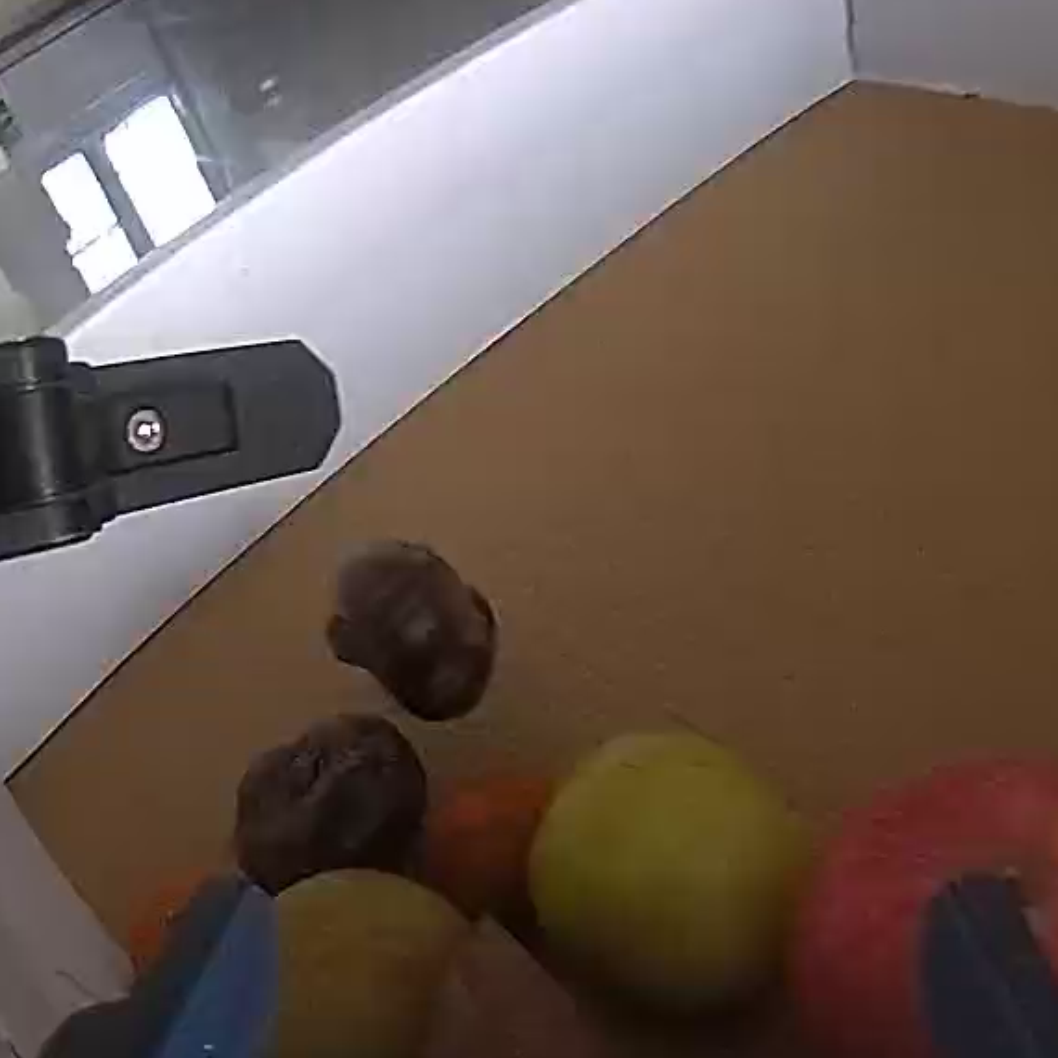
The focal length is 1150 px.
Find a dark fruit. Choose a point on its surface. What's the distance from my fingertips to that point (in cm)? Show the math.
Where the fingertips would meet: at (602, 914), depth ≈ 12.9 cm
Dark fruit: at (414, 624), depth ≈ 23.0 cm
Ahead = object depth − fingertip depth = 23.0 − 12.9 = 10.1 cm
Right of the fingertips ≈ -3.7 cm
Down from the fingertips ≈ -3.1 cm
Distance = √(ahead² + right² + down²) = √(10.1² + (-3.7)² + (-3.1)²) = 11.2 cm
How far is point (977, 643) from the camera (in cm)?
23.7
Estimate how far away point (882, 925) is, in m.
0.15
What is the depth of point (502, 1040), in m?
0.16
